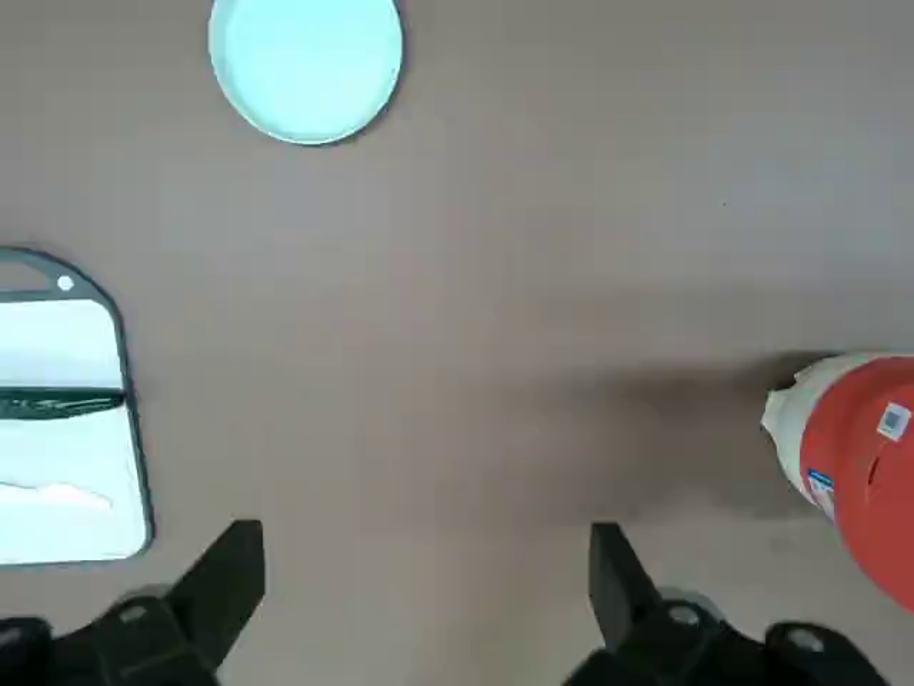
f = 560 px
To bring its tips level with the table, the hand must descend 423 mm.
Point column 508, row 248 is 0 mm above the table.
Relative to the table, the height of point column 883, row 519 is 177 mm.
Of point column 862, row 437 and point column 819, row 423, point column 819, row 423 is lower.
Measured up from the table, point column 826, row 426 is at 99 mm.
